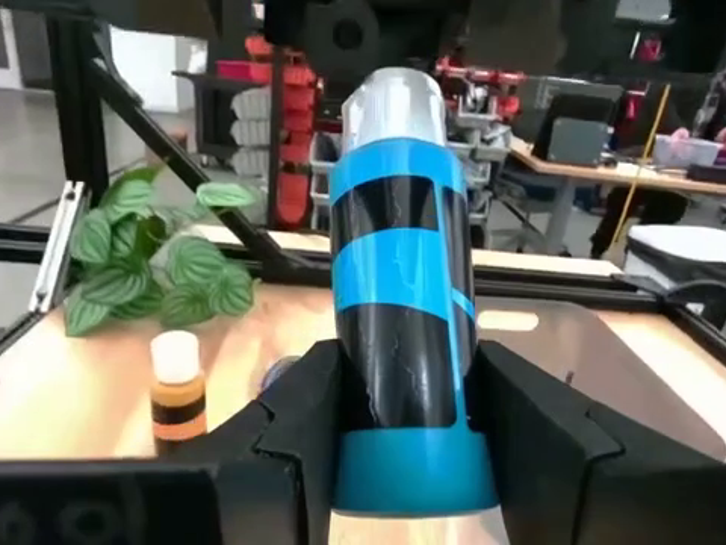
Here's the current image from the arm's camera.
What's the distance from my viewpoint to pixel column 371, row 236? approximately 0.101 m
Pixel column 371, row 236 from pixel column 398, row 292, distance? approximately 0.014 m
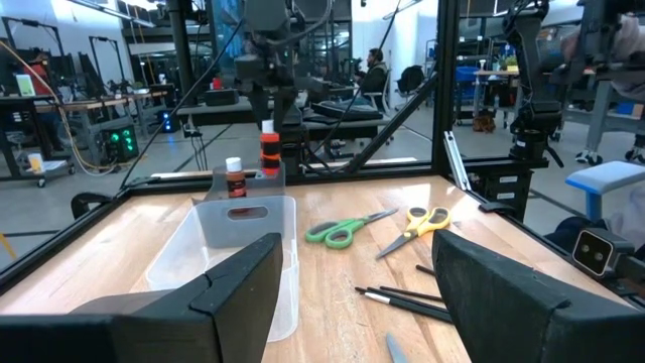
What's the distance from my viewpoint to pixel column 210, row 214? approximately 0.470 m
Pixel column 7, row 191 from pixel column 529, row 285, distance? approximately 4.852 m
